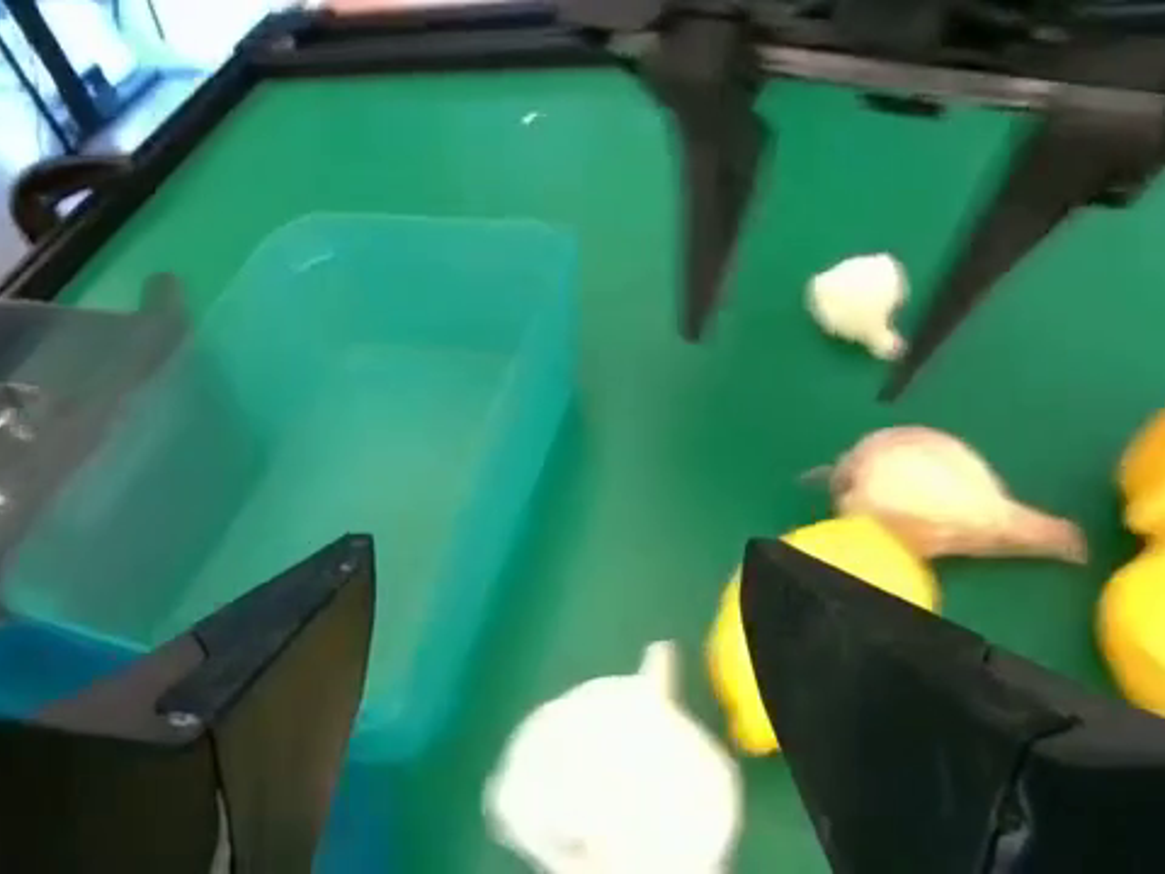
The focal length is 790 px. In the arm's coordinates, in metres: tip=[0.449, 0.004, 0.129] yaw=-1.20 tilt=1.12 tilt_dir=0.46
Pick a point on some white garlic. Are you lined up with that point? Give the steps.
White garlic: pixel (615, 785)
Spot straight below the gripper: (592, 804)
Offset right in the image ≈ 0.006 m
Offset up in the image ≈ 0.004 m
Image right, in the arm's axes = (cos(yaw), sin(yaw)) = (cos(-1.20), sin(-1.20)) = (0.362, -0.932)
Image up, in the arm's axes = (-sin(yaw), cos(yaw)) = (0.932, 0.362)
Move = offset right * image right + offset up * image up = 0.006 * (0.362, -0.932) + 0.004 * (0.932, 0.362) = (0.006, -0.004) m
New position = tip + move = (0.449, 0.004) + (0.006, -0.004) = (0.455, 0.000) m
Length of the move = sqrt(0.006^2 + (-0.004)^2) = 0.007 m
Lined up (within 0.02 m)? 0.007 < 0.02, so yes
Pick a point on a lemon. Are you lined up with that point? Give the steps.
Lemon: pixel (845, 542)
Spot straight below the gripper: (592, 804)
Offset right in the image ≈ 0.074 m
Offset up in the image ≈ 0.063 m
Image right, in the arm's axes = (cos(yaw), sin(yaw)) = (cos(-1.20), sin(-1.20)) = (0.362, -0.932)
Image up, in the arm's axes = (-sin(yaw), cos(yaw)) = (0.932, 0.362)
Move = offset right * image right + offset up * image up = 0.074 * (0.362, -0.932) + 0.063 * (0.932, 0.362) = (0.086, -0.046) m
New position = tip + move = (0.449, 0.004) + (0.086, -0.046) = (0.535, -0.042) m
Length of the move = sqrt(0.086^2 + (-0.046)^2) = 0.098 m
Lined up (within 0.02 m)? 0.098 >= 0.02, so no
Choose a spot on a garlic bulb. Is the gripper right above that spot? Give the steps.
Garlic bulb: pixel (916, 481)
Spot straight below the gripper: (592, 804)
Offset right in the image ≈ 0.101 m
Offset up in the image ≈ 0.085 m
Image right, in the arm's axes = (cos(yaw), sin(yaw)) = (cos(-1.20), sin(-1.20)) = (0.362, -0.932)
Image up, in the arm's axes = (-sin(yaw), cos(yaw)) = (0.932, 0.362)
Move = offset right * image right + offset up * image up = 0.101 * (0.362, -0.932) + 0.085 * (0.932, 0.362) = (0.116, -0.063) m
New position = tip + move = (0.449, 0.004) + (0.116, -0.063) = (0.565, -0.059) m
Length of the move = sqrt(0.116^2 + (-0.063)^2) = 0.132 m
Lined up (within 0.02 m)? 0.132 >= 0.02, so no
